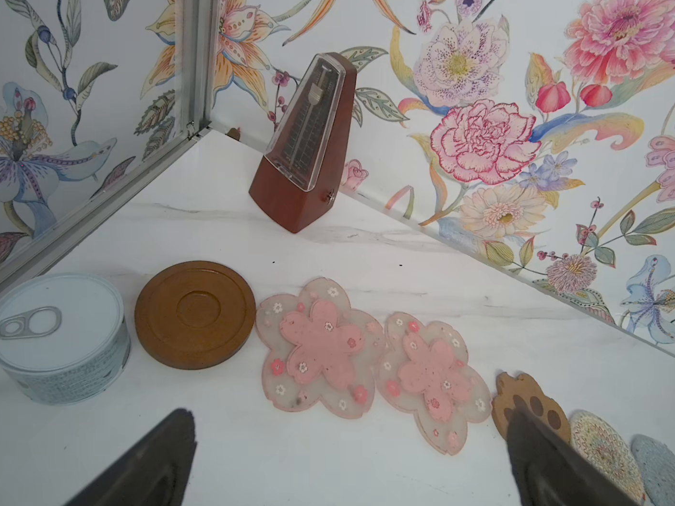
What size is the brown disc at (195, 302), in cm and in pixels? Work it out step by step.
Real span: about 10.7 cm
Edge pixels: (195, 261), (195, 368)
Apparent span = 368 - 261 = 107 px
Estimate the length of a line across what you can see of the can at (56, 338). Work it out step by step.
Real span: about 9.1 cm
Edge pixels: (45, 275), (69, 403)
Apparent span = sqrt((69 - 45)^2 + (403 - 275)^2) = 130 px
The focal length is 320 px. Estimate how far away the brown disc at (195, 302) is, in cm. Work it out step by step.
Depth = focal length * real span / apparent span = 320 * 10.7 / 107 = 32.0 cm
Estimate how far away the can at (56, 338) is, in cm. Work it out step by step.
Depth = focal length * real span / apparent span = 320 * 9.1 / 130 = 22.4 cm
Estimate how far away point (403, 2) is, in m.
0.42
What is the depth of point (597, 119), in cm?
45.8
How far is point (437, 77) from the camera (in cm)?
46.4
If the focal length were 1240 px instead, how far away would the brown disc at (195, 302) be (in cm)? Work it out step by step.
Depth = focal length * real span / apparent span = 1240 * 10.7 / 107 = 124.0 cm
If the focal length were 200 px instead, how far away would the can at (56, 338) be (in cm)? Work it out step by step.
Depth = focal length * real span / apparent span = 200 * 9.1 / 130 = 14.0 cm
